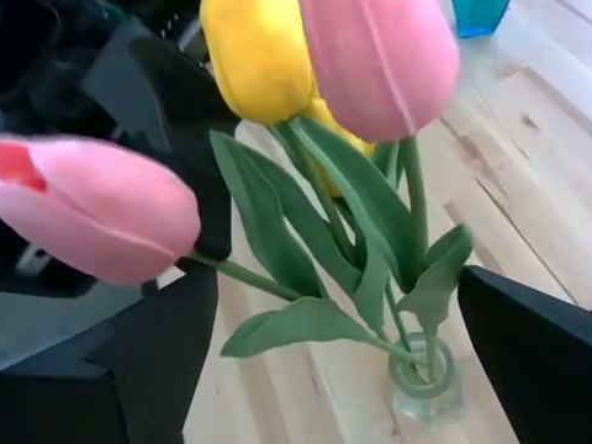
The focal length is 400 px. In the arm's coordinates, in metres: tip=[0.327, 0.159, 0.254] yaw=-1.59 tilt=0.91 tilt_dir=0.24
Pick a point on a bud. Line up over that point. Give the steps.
Bud: at (90, 210)
Spot straight below the gripper: (424, 389)
Gap right in the image: about -0.045 m
Gap up in the image: about 0.006 m
Image right, in the arm's axes = (cos(yaw), sin(yaw)) = (cos(-1.59), sin(-1.59)) = (-0.019, -1.000)
Image up, in the arm's axes = (-sin(yaw), cos(yaw)) = (1.000, -0.019)
Move = gap right * image right + gap up * image up = -0.045 * (-0.019, -1.000) + 0.006 * (1.000, -0.019) = (0.007, 0.045) m
Goal = tip + move = (0.327, 0.159) + (0.007, 0.045) = (0.334, 0.204) m
Distance to move = sqrt(0.007^2 + 0.045^2) = 0.046 m
Lined up before moving (within 0.02 m)? 0.046 >= 0.02, so no
